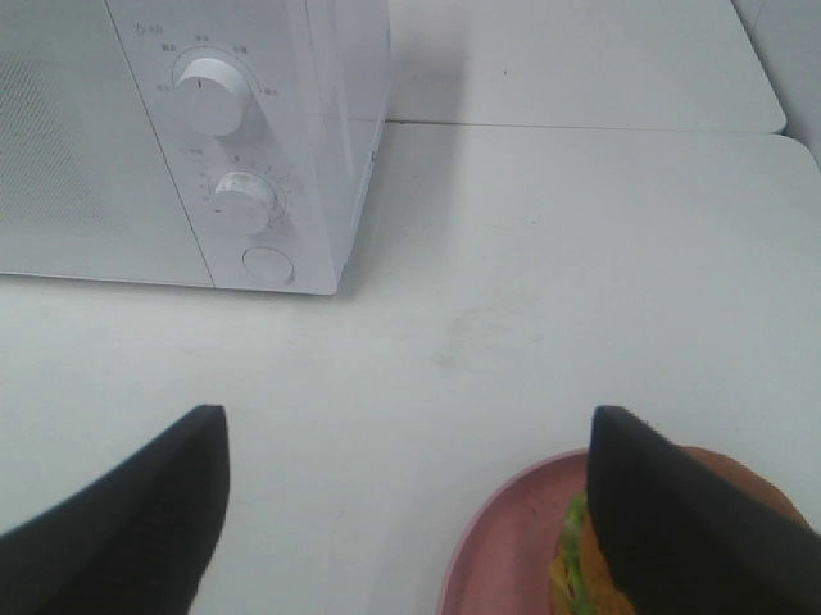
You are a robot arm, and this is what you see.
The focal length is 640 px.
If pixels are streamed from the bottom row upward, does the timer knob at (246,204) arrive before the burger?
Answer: No.
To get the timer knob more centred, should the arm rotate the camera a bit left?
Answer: Yes.
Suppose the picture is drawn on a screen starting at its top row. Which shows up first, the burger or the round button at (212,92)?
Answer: The round button.
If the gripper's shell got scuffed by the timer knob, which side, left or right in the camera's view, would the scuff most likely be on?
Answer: Left.
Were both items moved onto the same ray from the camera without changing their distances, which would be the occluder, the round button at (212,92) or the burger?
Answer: The burger.
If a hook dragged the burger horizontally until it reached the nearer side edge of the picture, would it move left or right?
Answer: Right.
